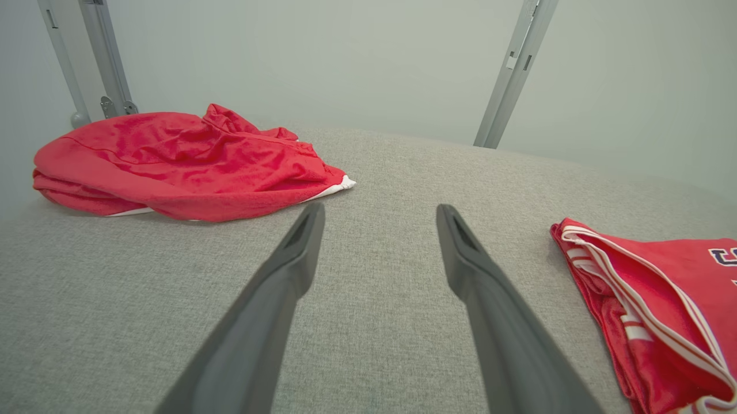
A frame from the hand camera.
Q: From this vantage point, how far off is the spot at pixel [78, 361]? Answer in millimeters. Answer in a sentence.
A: The distance from the camera to the spot at pixel [78, 361] is 149 mm.
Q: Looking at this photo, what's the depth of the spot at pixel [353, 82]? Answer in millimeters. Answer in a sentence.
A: The estimated depth of the spot at pixel [353, 82] from the camera is 716 mm.
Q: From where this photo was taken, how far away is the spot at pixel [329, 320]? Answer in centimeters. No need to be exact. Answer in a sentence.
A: From where the picture was taken, the spot at pixel [329, 320] is about 19 cm away.
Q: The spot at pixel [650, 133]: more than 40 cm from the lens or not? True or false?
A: true
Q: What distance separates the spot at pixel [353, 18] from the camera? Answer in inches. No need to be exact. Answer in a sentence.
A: The distance from the camera to the spot at pixel [353, 18] is 25 in.
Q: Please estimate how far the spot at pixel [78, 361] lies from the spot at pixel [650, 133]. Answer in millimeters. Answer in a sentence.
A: The 3D distance between the spot at pixel [78, 361] and the spot at pixel [650, 133] comes to 1152 mm.
